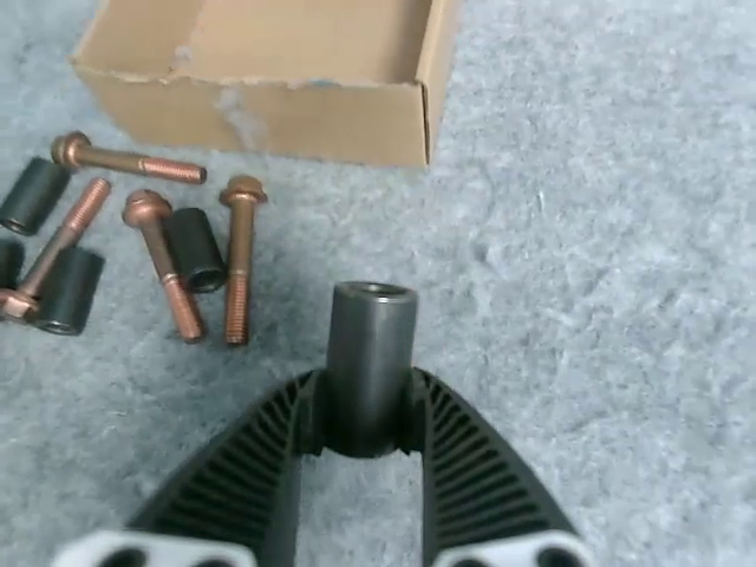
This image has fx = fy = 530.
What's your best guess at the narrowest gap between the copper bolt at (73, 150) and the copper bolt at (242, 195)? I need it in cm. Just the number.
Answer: 1.9
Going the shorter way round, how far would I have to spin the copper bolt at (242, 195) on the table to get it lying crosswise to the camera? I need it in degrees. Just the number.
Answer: 88
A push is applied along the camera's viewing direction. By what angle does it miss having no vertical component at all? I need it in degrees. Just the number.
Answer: 64
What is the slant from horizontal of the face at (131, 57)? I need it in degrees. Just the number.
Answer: 89
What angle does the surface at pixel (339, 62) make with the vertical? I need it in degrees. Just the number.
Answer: 90
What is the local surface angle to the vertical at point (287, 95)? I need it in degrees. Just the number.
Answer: 0
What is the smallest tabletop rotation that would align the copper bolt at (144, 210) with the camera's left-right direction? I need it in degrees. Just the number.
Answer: 68
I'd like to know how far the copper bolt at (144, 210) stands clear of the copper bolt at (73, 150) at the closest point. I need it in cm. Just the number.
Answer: 1.4
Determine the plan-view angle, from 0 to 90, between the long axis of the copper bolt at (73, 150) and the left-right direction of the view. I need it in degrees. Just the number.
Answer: 14
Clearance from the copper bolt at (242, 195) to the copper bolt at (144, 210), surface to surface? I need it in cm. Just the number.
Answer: 0.9
